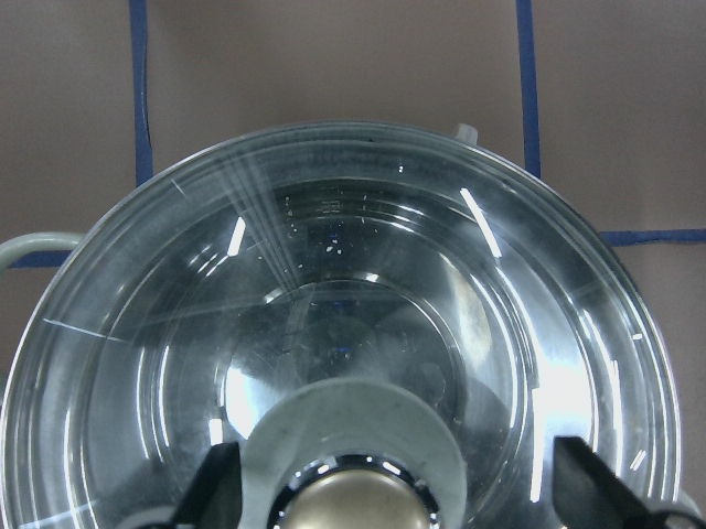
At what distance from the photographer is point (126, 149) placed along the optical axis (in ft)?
1.05

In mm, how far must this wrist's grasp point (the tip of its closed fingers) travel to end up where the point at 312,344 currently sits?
111

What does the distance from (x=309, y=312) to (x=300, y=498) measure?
137mm

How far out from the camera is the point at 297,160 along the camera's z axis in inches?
7.56

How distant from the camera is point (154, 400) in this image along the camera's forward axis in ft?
0.72

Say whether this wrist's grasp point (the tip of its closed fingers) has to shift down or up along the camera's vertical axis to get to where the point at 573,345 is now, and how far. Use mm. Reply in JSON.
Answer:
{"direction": "up", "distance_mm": 25}

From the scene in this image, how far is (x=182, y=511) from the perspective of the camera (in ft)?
0.36

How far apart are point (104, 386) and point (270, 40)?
9.08 inches

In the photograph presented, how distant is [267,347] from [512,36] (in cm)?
24.9

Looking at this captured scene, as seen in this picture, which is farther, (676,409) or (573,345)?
(573,345)

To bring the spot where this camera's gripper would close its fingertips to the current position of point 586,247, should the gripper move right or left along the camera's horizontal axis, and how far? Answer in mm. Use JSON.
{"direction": "right", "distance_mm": 74}

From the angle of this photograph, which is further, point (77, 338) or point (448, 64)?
point (448, 64)

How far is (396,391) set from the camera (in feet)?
0.51

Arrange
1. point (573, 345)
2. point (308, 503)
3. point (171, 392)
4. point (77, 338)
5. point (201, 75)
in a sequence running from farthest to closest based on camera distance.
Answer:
point (201, 75) > point (171, 392) > point (573, 345) > point (77, 338) > point (308, 503)

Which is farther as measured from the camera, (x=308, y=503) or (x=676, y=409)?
(x=676, y=409)

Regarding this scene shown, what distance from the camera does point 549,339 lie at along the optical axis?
0.708 feet

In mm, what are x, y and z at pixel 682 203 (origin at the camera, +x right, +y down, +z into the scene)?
(215, -40, 336)

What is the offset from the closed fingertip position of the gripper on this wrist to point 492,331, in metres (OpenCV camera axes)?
(0.053, -0.026, 0.082)

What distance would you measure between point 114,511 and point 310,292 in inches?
4.88

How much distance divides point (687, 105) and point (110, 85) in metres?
0.37

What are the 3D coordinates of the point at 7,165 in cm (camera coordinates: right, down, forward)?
(-21.5, -6.1, 31.5)

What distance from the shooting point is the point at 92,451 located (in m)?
0.19

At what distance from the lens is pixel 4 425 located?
0.17m

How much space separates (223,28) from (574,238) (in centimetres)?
25.1

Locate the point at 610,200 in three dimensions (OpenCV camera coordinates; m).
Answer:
(0.166, -0.042, 0.334)

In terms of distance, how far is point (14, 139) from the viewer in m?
0.32

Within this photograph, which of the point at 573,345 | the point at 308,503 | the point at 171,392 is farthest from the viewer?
the point at 171,392
